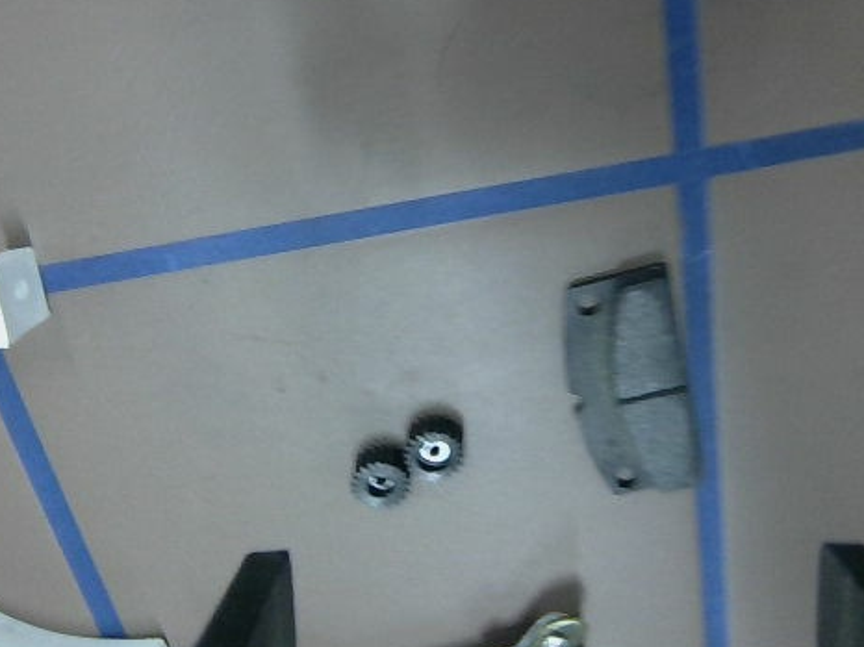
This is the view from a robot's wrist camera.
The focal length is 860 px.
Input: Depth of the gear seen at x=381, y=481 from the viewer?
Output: About 314 mm from the camera.
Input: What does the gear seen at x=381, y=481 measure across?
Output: Probably around 20 mm.
